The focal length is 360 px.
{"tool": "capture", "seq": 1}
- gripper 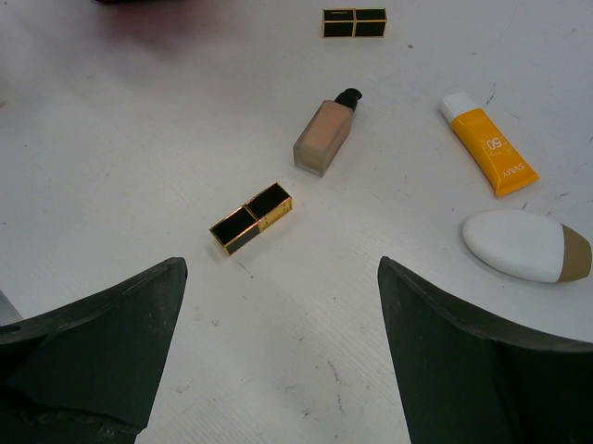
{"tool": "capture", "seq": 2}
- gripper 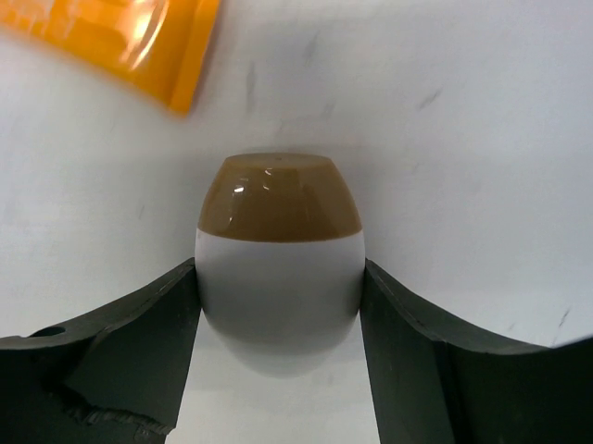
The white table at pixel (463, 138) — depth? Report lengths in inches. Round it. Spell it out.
Five inches.

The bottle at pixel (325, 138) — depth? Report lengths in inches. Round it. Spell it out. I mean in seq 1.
Thirteen inches.

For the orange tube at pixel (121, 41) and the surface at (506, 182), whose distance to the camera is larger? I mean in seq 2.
The surface at (506, 182).

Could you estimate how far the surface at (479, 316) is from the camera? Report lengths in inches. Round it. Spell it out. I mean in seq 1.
Three inches.

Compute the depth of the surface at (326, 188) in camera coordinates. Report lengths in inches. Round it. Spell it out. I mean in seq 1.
Fourteen inches.

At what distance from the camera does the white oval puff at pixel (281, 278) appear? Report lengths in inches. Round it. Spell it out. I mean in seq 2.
Four inches.

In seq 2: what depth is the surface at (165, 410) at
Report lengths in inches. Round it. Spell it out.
Four inches.

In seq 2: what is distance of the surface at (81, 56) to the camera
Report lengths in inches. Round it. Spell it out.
Four inches.

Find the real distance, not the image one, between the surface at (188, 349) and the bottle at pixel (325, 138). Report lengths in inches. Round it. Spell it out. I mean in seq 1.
Nine inches.

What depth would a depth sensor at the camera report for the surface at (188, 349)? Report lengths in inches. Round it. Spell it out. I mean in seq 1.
Eleven inches.

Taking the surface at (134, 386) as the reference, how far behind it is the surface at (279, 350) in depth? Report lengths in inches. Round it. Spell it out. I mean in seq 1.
Seven inches.

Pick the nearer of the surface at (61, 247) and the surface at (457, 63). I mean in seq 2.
The surface at (457, 63).

